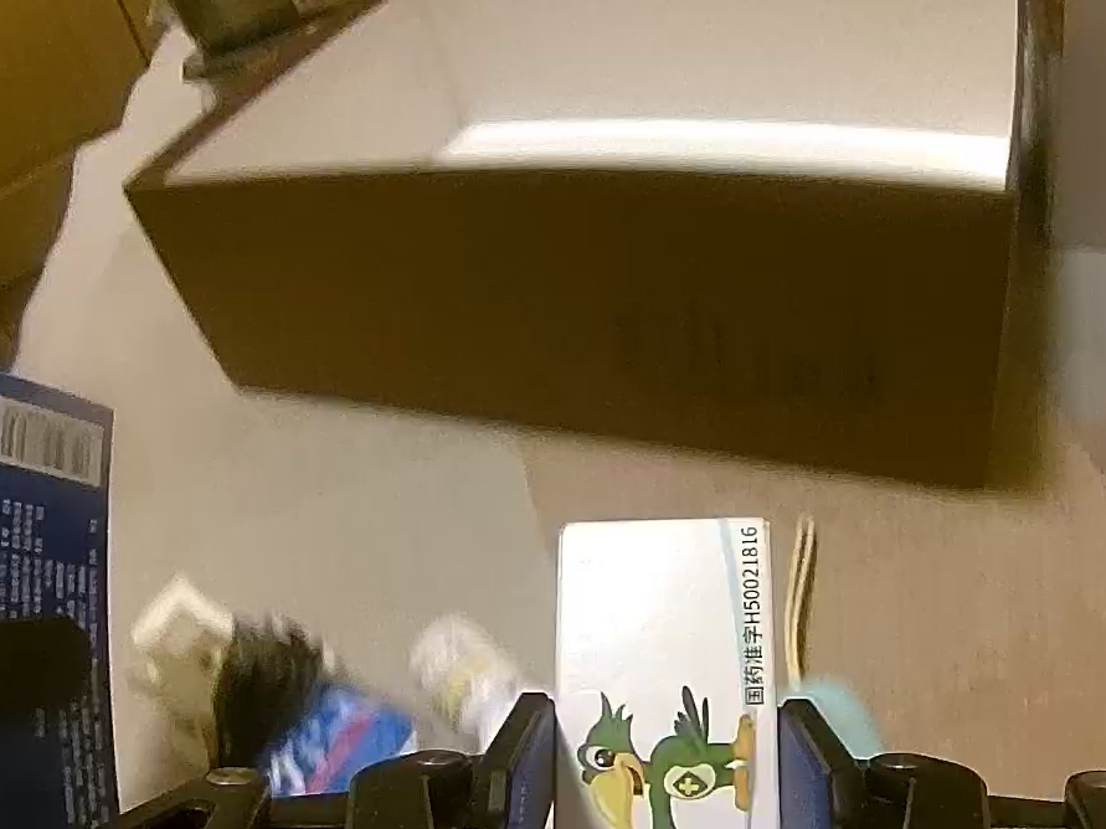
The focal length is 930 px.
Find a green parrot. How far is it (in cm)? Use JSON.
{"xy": [684, 767], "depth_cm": 13.0}
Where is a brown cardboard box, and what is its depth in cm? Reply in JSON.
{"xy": [637, 190], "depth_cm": 24.9}
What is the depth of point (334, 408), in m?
0.386
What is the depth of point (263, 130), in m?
0.394
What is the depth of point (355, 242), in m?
0.302
